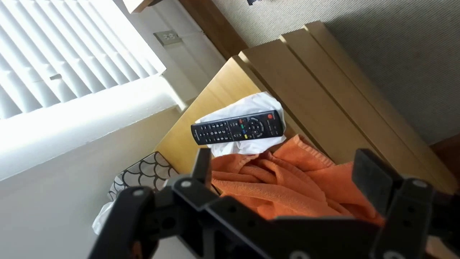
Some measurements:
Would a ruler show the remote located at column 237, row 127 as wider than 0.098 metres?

No.

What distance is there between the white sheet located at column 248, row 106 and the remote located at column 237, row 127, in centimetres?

4.7 centimetres.

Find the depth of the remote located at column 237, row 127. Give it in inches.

20.2 inches.

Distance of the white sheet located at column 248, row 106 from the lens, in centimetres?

49.7 centimetres.

